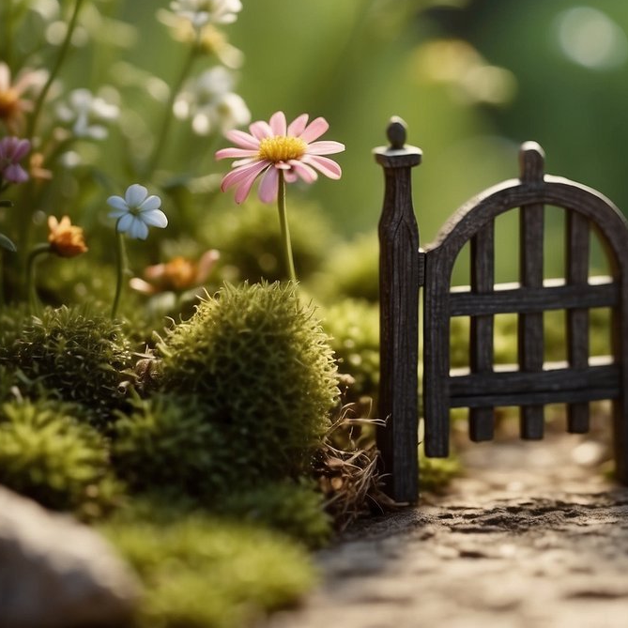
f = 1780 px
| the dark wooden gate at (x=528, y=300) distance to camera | 0.306 metres |
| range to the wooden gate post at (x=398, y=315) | 0.298 metres |
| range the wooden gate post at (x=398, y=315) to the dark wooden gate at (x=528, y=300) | 0.024 metres |
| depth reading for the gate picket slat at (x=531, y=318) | 0.308 metres |
